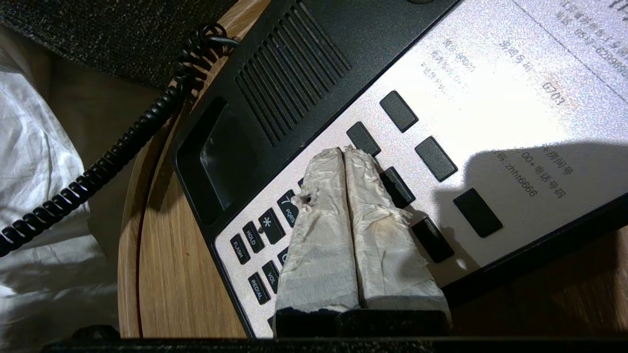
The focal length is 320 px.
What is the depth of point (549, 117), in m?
0.092
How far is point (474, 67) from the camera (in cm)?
10.2
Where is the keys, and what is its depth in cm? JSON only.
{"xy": [363, 138], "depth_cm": 12.3}
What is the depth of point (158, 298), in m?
0.256
